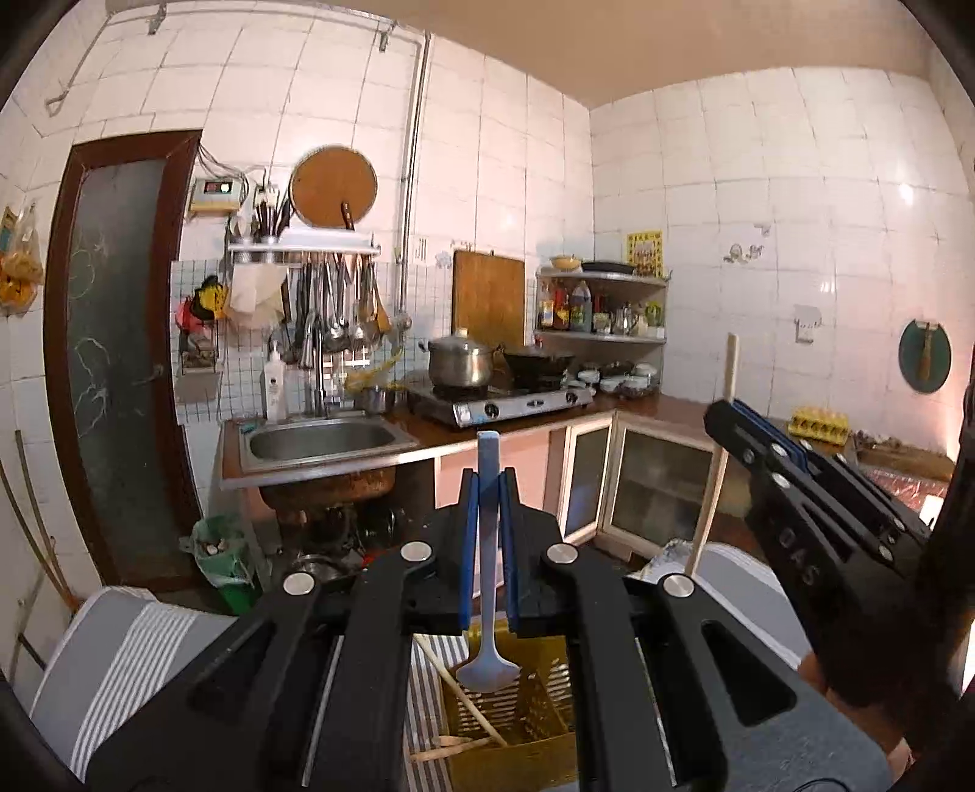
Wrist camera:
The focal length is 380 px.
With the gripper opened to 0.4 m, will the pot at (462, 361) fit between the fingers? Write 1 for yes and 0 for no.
1

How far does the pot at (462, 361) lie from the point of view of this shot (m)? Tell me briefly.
Close to 1.32 m.

